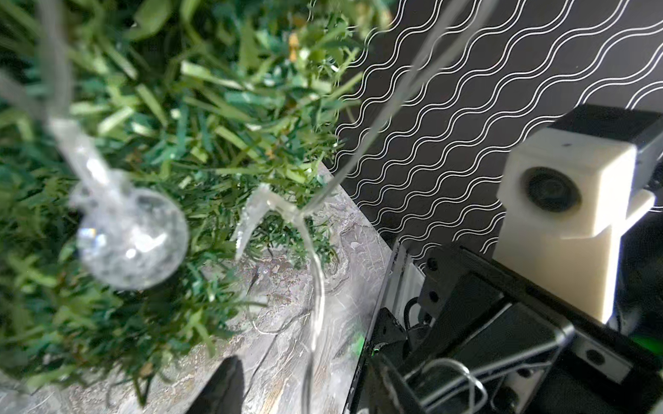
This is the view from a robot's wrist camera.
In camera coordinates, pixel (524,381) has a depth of 13.6 centimeters.
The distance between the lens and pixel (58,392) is 21.1 centimeters.
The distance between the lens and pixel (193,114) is 6.5 centimeters.
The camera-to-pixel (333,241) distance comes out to 54.7 centimeters.
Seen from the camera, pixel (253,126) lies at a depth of 7.3 centimeters.
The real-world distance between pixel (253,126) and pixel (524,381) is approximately 15.6 centimeters.
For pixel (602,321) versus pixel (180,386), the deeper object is pixel (180,386).
